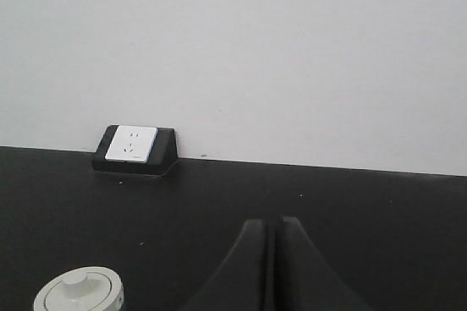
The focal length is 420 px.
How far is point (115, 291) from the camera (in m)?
0.420
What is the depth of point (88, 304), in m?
0.403
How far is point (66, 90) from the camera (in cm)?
89.4
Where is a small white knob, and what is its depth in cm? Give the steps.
Location: (76, 280)
Edge pixels: (72, 272), (80, 297)
Size in pixels = √((80 − 72)² + (297 − 272)²) = 26 px
True size ≈ 2.6 cm
Distance = focal length × true size / size in pixels = 420 × 2.6 / 26 = 42.0 cm
